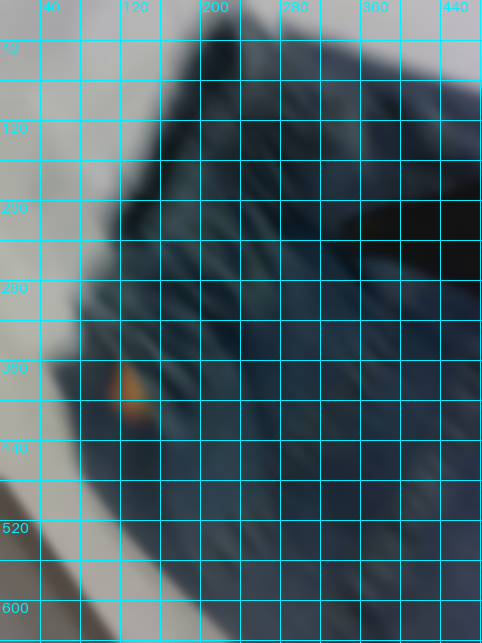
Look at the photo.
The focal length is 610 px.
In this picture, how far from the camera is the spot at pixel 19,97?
41.4 cm
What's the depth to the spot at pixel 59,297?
36.9 cm
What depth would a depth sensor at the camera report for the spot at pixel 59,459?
34.9 cm
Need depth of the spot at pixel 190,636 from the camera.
30.5 cm
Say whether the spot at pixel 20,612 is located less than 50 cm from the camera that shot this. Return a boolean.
true
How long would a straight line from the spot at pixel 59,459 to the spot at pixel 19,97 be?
24.0 cm
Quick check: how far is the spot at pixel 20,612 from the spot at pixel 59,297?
18.7 cm
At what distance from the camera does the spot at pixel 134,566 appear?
32.3 cm
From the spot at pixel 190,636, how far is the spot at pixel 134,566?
4.5 cm
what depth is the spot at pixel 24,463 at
35.4 cm
